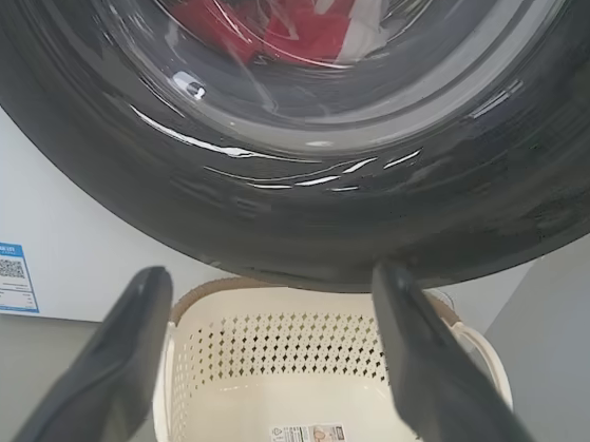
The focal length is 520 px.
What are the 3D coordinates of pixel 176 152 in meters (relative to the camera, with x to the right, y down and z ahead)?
(-0.089, -0.052, 0.384)

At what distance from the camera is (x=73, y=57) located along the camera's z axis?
1.124 ft

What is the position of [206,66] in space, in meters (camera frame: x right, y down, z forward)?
(-0.074, -0.128, 0.420)

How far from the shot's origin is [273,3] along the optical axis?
1.407 feet

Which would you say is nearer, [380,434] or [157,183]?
[157,183]

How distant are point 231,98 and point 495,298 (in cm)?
35.9

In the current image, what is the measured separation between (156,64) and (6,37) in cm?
10.8

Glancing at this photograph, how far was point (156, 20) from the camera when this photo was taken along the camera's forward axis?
1.324 feet

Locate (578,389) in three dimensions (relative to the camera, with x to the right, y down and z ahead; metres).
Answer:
(0.342, 0.204, 0.643)

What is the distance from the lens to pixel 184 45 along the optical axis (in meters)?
0.420

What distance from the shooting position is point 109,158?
1.246 ft

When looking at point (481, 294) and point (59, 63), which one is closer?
point (59, 63)

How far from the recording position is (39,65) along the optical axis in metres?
0.336

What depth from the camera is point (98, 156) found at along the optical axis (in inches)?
14.87

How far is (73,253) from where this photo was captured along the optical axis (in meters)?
0.508

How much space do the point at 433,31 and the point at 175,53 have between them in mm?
205

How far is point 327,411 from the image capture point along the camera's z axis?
0.565m

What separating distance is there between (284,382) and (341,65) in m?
0.348

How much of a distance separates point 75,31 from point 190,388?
0.368 metres

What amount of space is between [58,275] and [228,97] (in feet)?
0.917
